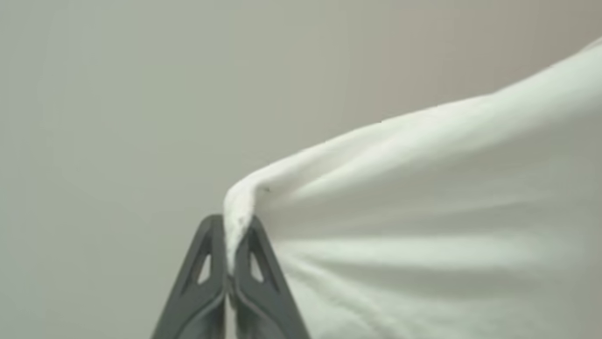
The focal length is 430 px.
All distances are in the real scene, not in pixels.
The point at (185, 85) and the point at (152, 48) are 3.5 cm apart.
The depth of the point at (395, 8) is 32.2 cm.
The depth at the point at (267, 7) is 30.8 cm.
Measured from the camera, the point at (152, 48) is 30.0 cm away.
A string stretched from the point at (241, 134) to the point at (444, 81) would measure 14.4 cm.
